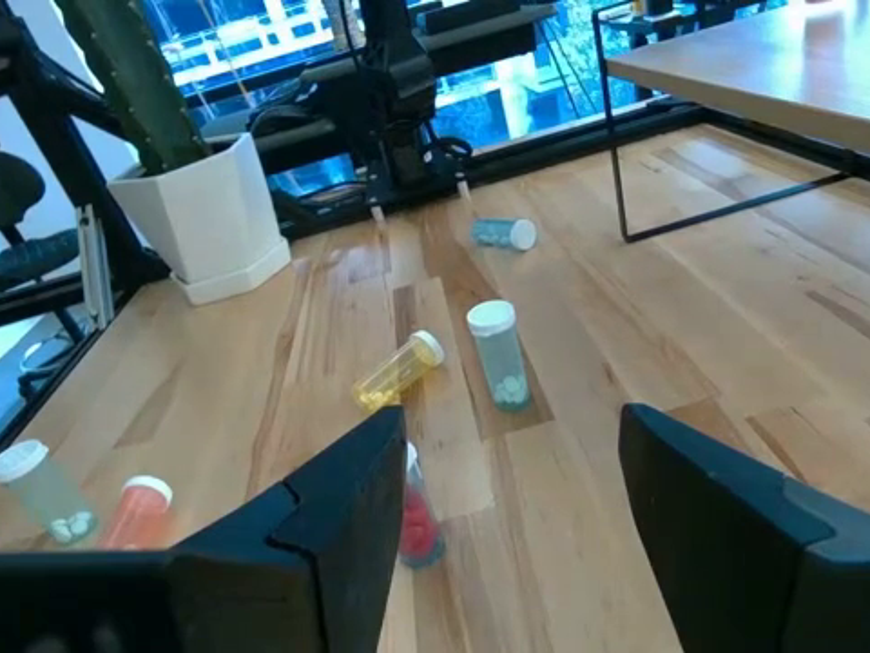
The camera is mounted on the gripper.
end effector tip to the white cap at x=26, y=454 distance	0.333 m
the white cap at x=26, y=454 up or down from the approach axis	down
